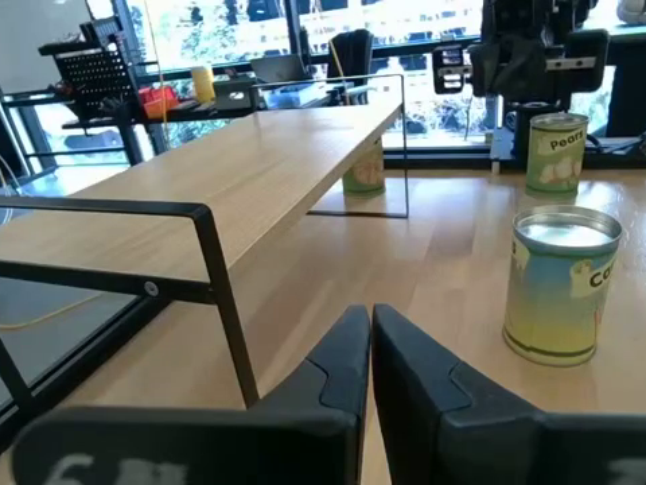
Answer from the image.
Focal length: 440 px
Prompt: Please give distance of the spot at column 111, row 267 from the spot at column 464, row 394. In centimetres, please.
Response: ~19.3 centimeters

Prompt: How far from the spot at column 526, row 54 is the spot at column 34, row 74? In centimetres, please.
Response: ~334.5 centimeters

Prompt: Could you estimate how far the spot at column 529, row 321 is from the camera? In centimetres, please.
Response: ~31.0 centimeters

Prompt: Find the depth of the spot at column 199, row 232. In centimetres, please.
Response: ~17.6 centimeters

